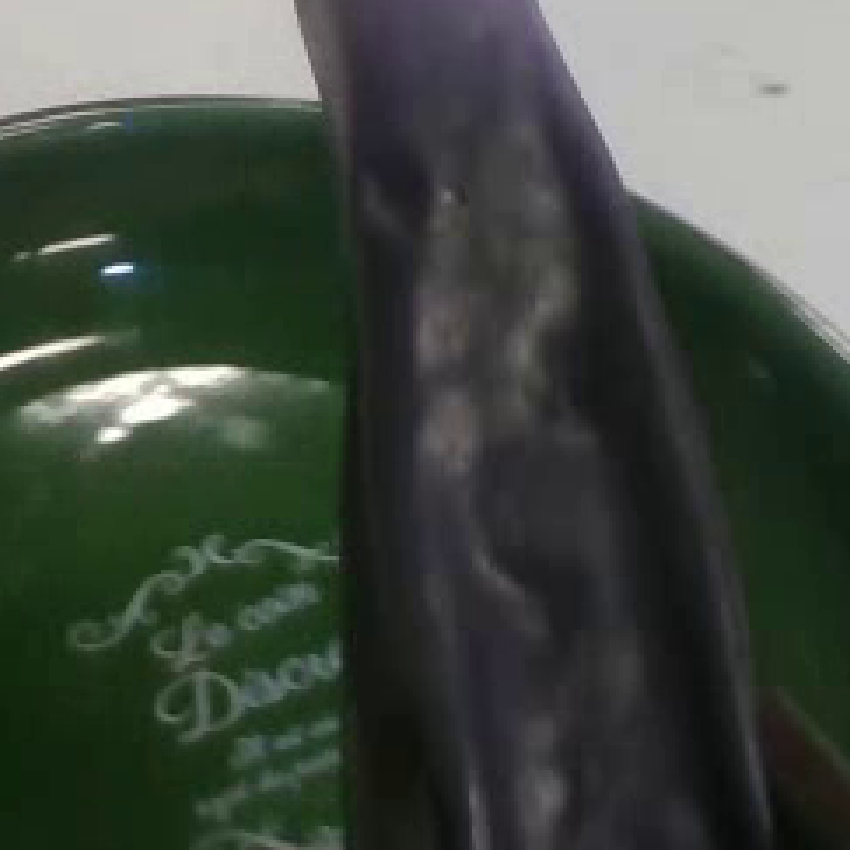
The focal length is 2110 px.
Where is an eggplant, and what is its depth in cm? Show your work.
Position in the image: (557, 785)
Edge pixels: (346, 475), (699, 420)
Size in the image = √((699 − 346)² + (475 − 420)²) = 357 px
True size ≈ 3.0 cm
Distance from the camera = focal length × true size / size in the image = 2110 × 3.0 / 357 = 17.7 cm
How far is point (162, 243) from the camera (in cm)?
38.1
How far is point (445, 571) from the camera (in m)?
0.172
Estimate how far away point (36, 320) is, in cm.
37.2
